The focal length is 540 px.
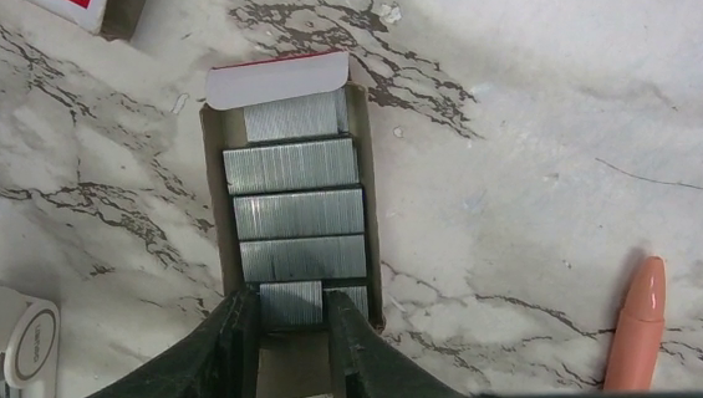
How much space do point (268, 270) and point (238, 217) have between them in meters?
0.017

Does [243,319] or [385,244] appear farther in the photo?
[385,244]

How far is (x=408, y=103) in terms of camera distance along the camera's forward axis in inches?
5.68

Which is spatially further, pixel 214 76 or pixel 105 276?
pixel 105 276

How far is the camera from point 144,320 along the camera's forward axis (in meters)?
0.160

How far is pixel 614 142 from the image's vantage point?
14.7 centimetres

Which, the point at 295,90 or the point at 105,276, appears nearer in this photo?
the point at 295,90

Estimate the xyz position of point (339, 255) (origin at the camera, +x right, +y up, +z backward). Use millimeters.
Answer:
(-4, -15, -146)

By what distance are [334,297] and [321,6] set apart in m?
0.073

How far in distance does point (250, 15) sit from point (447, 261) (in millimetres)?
85

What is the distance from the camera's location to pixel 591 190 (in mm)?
150

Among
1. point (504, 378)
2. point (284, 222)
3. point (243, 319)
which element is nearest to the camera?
point (243, 319)

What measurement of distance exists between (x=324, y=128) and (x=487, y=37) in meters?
0.047

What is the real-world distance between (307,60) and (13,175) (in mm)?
93

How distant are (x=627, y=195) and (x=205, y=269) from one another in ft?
0.389

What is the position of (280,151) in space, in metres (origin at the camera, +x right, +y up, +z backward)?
(-0.018, 0.012, -0.135)

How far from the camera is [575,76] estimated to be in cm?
14.3

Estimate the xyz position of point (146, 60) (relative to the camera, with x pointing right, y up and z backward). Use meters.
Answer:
(-0.055, 0.037, -0.142)

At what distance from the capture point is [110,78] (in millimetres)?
143

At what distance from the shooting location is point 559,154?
5.80 inches

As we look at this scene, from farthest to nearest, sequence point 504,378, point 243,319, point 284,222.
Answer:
point 504,378 > point 284,222 > point 243,319

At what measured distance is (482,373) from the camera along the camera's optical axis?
6.42 inches

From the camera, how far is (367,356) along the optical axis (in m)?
0.093
